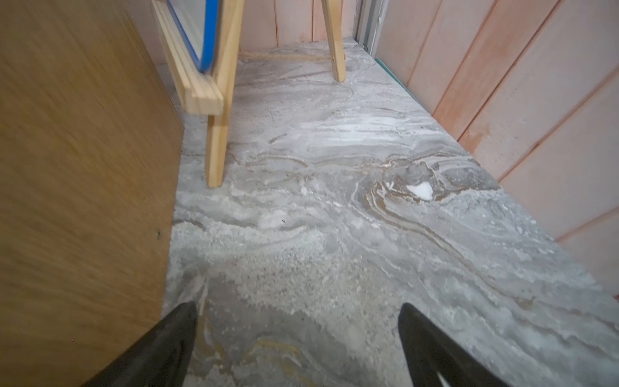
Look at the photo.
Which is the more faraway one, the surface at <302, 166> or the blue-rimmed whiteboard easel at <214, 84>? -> My answer is the surface at <302, 166>.
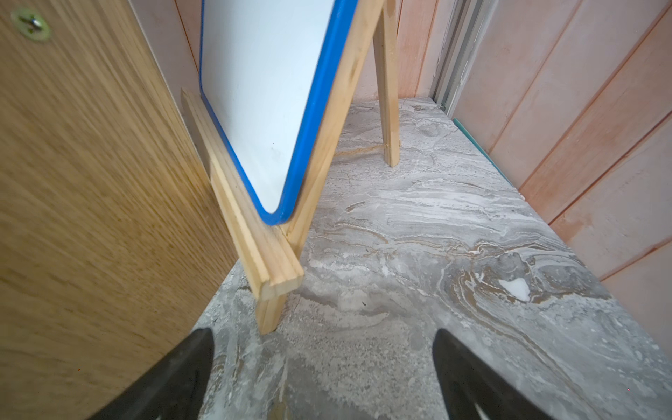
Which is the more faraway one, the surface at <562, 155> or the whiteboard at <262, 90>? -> My answer is the surface at <562, 155>.
